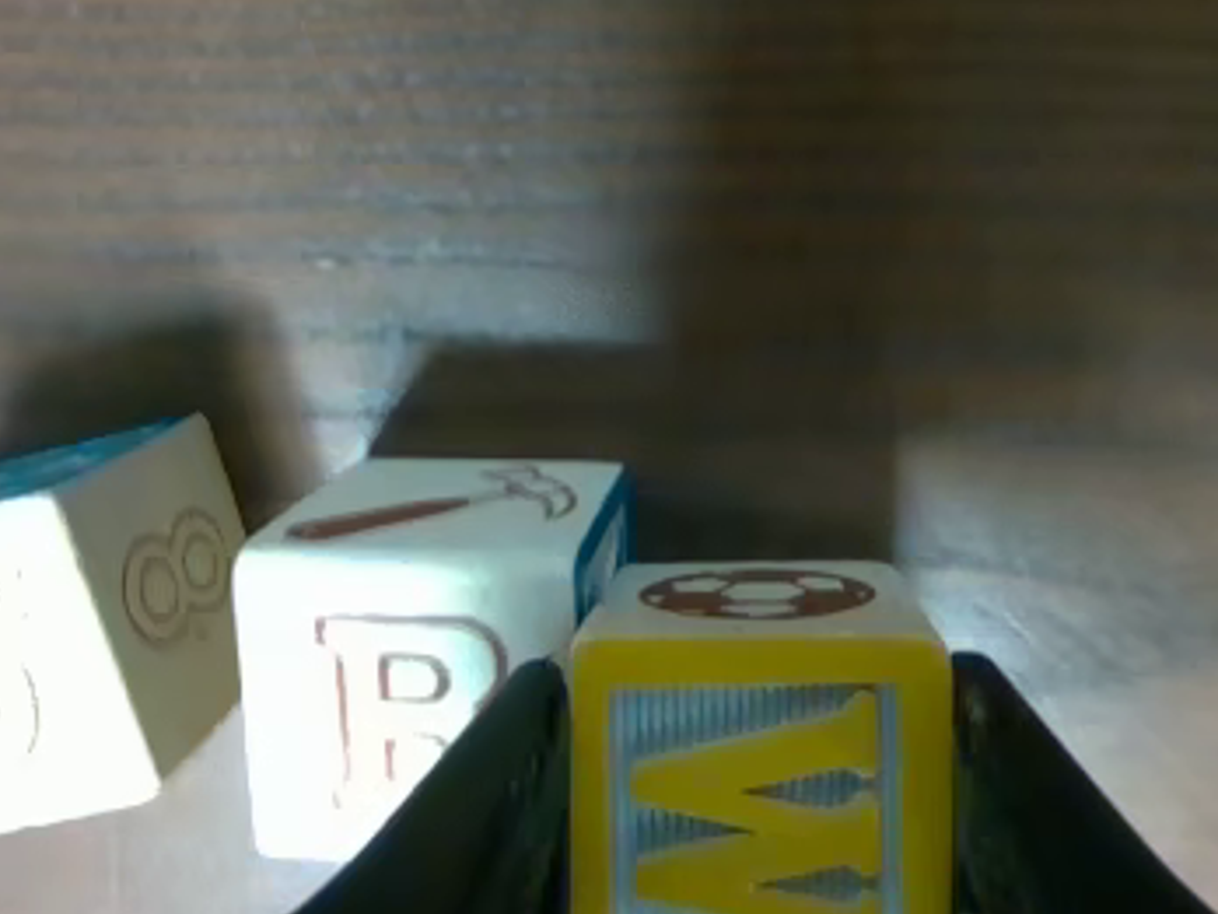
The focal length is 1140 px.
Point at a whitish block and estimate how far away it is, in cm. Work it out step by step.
Position in the image: (761, 674)
Endpoints: (572, 768), (950, 768)
Size in the image = 950 - 572 = 378 px
Actual size: about 2.7 cm
Distance from the camera = focal length * actual size / size in the image = 1140 * 2.7 / 378 = 8.1 cm
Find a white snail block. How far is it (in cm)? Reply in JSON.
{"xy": [5, 625], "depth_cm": 10.1}
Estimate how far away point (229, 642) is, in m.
0.12
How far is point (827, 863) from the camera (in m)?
0.08
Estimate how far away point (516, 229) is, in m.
0.12
